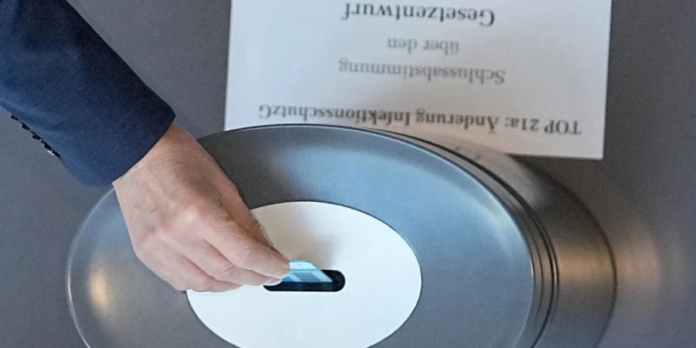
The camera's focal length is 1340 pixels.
End to end, the ballot slot at (312,284) spans about 3 in.
